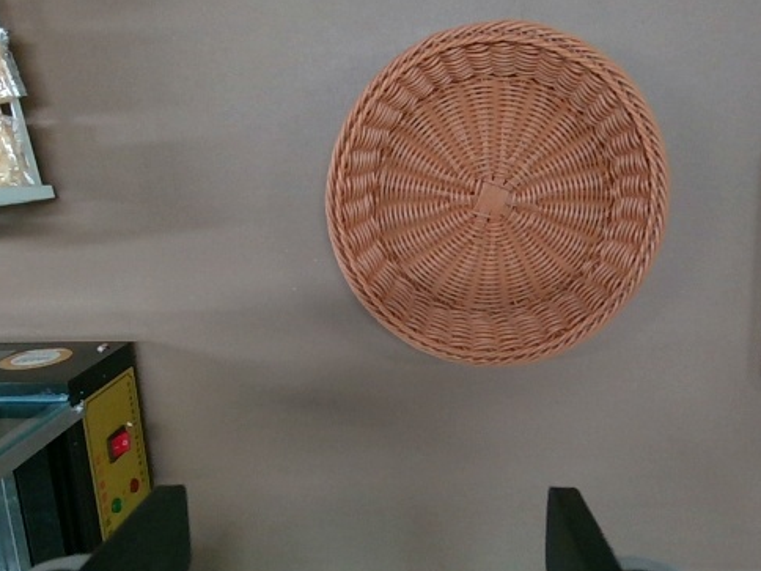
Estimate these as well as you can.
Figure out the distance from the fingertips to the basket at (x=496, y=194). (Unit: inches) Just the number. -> 17.1
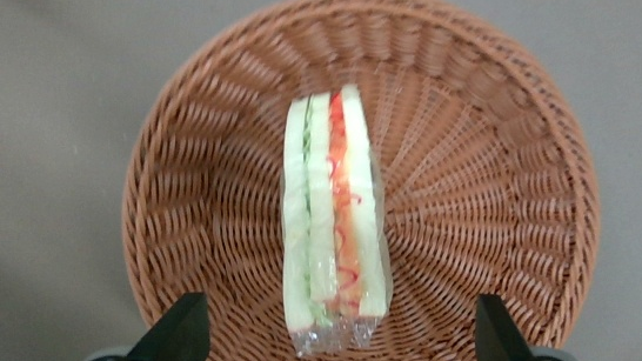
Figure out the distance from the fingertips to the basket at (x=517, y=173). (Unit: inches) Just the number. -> 7.6
